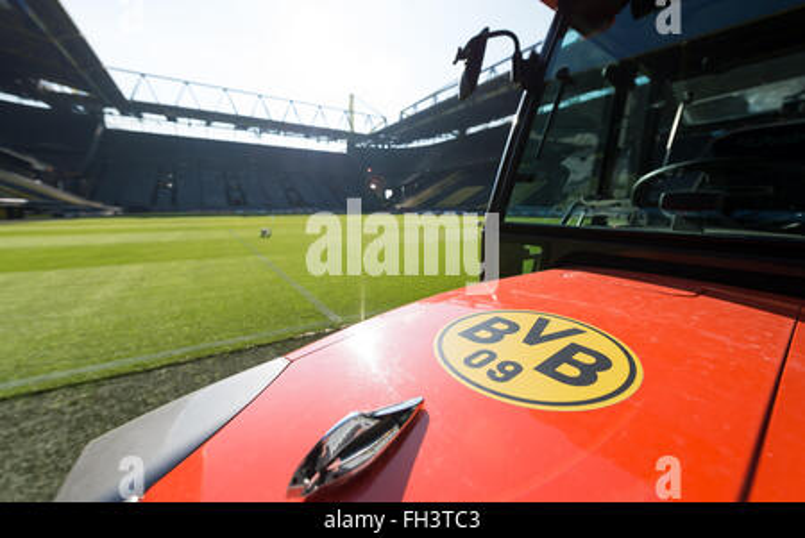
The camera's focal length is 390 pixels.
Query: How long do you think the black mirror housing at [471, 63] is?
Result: 0.26 m
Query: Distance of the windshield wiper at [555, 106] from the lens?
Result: 1.70 m
